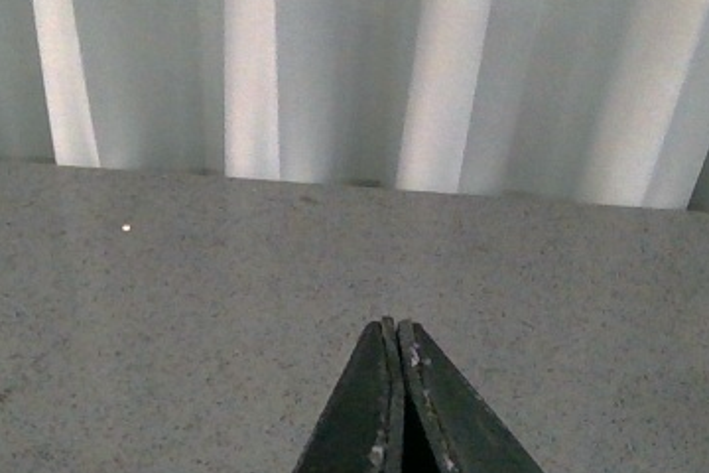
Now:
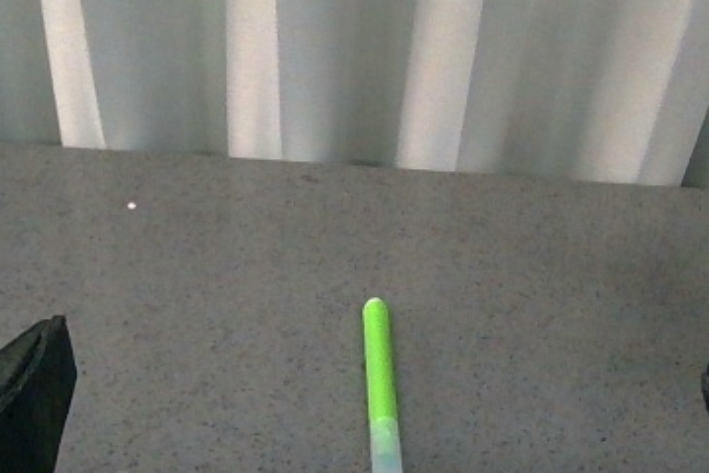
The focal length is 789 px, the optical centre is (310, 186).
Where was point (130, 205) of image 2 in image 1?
[125, 228]
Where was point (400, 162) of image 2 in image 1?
[401, 183]
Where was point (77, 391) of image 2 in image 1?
[67, 426]
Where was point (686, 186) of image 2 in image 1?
[692, 210]
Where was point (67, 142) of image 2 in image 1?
[61, 161]
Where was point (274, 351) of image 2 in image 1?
[271, 384]
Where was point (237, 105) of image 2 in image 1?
[235, 123]
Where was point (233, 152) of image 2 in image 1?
[230, 172]
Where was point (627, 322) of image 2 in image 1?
[634, 353]
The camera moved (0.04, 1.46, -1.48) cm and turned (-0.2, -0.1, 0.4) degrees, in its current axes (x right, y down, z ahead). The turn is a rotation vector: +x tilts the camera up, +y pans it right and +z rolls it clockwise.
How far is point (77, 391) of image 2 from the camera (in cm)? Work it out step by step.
Same point in image 1: (67, 426)
Lens distortion: small
Corrected for the turn = (67, 426) rotated by (0.2, 0.1, -0.4) degrees = (70, 425)
Disparity in y = 425 - 391 = 34 px
Pixels from centre = 425 - 186 = 239 px
Depth = (focal length · move down - pixels from centre · move ahead) / disparity = (789 · 1.46 - 239 · (-1.48)) / 34 = (1151.94 - (-353.72)) / 34 = 1505.66 / 34 = 44.3 cm
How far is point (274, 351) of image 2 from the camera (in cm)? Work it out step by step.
Same point in image 1: (271, 384)
Lens distortion: small
Corrected for the turn = (271, 384) rotated by (0.2, 0.1, -0.4) degrees = (274, 381)
Disparity in y = 381 - 351 = 30 px
Pixels from centre = 381 - 186 = 195 px
Depth = (focal length · move down - pixels from centre · move ahead) / disparity = (789 · 1.46 - 195 · (-1.48)) / 30 = (1151.94 - (-288.6)) / 30 = 1440.54 / 30 = 48.0 cm
